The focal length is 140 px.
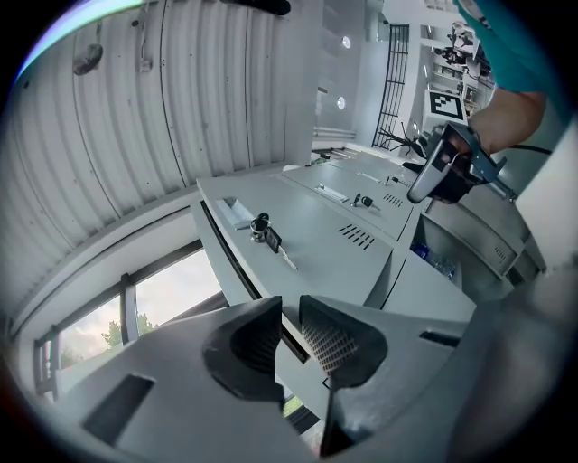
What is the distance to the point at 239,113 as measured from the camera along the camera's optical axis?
41.29 inches

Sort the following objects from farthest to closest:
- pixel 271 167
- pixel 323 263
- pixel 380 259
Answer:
1. pixel 271 167
2. pixel 380 259
3. pixel 323 263

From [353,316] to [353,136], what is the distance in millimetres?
7632

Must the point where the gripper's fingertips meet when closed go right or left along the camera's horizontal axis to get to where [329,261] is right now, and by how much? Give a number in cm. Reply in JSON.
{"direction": "right", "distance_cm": 5.0}

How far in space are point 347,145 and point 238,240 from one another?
677.5 cm

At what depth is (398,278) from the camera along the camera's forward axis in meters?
0.186

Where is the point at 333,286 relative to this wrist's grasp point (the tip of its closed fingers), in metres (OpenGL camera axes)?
(0.049, -0.023, -0.057)

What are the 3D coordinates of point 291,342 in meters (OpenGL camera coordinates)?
(0.001, -0.130, -0.128)

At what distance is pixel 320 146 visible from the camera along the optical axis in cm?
444.6

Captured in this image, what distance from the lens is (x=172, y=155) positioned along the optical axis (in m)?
0.881

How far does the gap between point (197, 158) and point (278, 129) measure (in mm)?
965

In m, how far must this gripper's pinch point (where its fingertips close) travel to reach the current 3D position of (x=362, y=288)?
0.117

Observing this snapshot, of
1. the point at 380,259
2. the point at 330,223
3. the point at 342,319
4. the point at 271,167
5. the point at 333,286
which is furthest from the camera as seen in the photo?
the point at 271,167

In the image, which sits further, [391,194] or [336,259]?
[391,194]

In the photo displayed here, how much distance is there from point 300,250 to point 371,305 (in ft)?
0.423

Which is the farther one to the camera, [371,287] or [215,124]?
[215,124]

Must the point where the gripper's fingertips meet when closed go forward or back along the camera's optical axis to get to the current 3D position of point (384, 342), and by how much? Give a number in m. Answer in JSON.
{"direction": "back", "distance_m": 0.071}

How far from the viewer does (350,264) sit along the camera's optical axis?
0.200 meters

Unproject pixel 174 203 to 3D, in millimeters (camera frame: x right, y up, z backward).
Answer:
(-999, 221, -954)

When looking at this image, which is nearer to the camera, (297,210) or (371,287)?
(371,287)

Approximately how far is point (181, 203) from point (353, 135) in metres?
7.289

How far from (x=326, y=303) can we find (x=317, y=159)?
903 mm

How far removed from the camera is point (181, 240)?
41.87 inches

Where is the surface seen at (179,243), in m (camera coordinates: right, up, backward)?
(-1.042, -0.142, -1.060)

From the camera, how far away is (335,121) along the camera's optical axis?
448.1 centimetres

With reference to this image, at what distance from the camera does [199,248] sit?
45.62 inches

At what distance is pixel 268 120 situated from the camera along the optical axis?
1269 mm
